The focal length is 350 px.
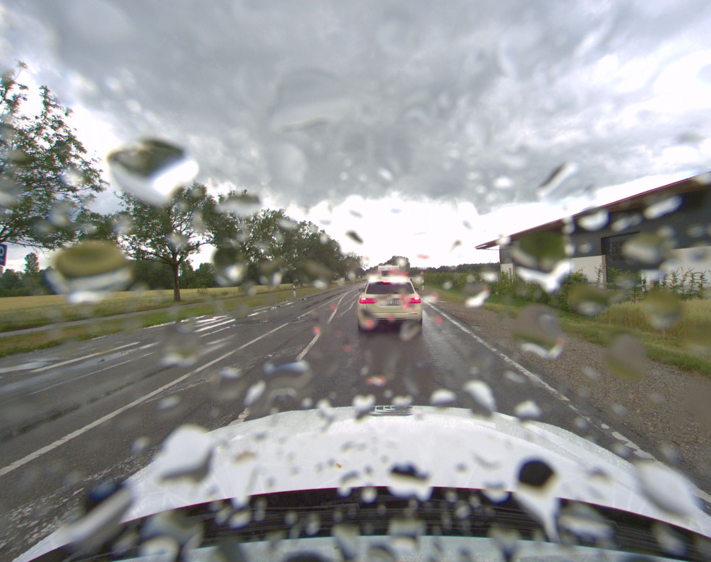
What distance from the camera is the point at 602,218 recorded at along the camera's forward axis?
36.9m

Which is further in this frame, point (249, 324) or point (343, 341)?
point (249, 324)

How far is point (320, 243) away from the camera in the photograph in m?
67.5

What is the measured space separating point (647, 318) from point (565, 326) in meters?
2.62

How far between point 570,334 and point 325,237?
61.0 meters

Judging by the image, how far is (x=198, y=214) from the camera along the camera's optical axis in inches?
1117

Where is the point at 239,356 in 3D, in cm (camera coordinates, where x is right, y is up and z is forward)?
(-225, -147, 716)

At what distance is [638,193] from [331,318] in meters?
26.2

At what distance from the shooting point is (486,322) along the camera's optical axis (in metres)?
11.4

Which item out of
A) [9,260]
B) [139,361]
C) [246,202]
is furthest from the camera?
[246,202]

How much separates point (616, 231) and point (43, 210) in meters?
46.2

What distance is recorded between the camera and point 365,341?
8197 millimetres

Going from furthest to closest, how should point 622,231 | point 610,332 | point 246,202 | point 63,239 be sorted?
point 246,202 → point 622,231 → point 63,239 → point 610,332

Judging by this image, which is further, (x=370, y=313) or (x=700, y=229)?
(x=700, y=229)

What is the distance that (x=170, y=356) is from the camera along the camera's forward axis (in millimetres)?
7686

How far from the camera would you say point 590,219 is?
39261mm

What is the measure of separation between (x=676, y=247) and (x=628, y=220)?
6401 millimetres

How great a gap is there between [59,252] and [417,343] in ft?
67.7

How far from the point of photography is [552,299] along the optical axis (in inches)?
644

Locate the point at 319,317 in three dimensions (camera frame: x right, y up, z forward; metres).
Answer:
(-1.25, -1.31, 13.03)

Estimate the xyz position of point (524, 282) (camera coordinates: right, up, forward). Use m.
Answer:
(9.76, -0.05, 19.41)

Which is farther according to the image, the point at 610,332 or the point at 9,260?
the point at 9,260

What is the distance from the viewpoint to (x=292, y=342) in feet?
27.1
